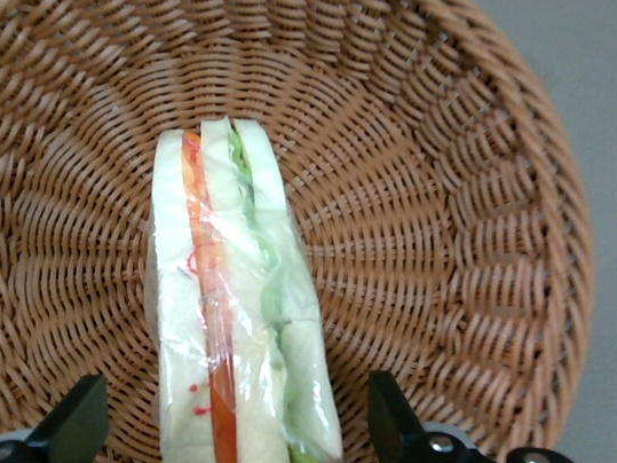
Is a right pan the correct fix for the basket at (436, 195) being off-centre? Yes
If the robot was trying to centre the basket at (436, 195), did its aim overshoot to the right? No
